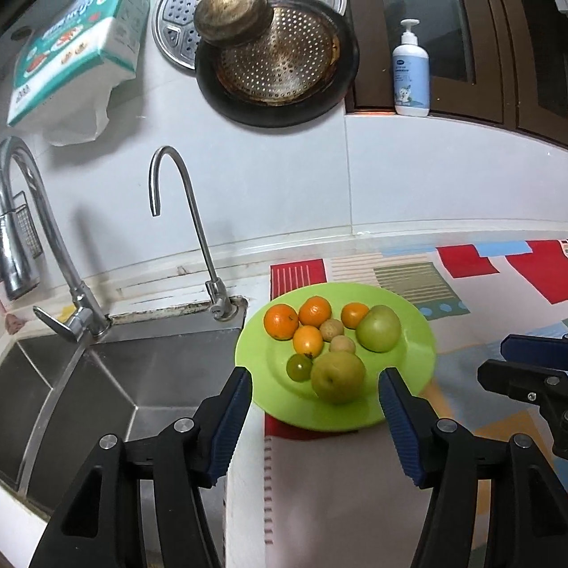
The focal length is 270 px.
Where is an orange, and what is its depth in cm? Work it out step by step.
Location: (279, 318)
Edges: (280, 303), (280, 339)
Apparent size = 339 - 303 = 36 px
True size ≈ 4.1 cm
Depth = focal length · true size / apparent size = 270 · 4.1 / 36 = 30.8 cm
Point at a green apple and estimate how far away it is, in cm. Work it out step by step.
Location: (336, 373)
Edges: (310, 377), (364, 377)
Apparent size = 364 - 310 = 54 px
True size ≈ 4.7 cm
Depth = focal length · true size / apparent size = 270 · 4.7 / 54 = 23.5 cm
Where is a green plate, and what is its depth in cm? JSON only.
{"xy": [290, 401], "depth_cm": 24.2}
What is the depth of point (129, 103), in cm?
26.8
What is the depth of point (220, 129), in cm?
33.0
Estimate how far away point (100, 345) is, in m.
0.38
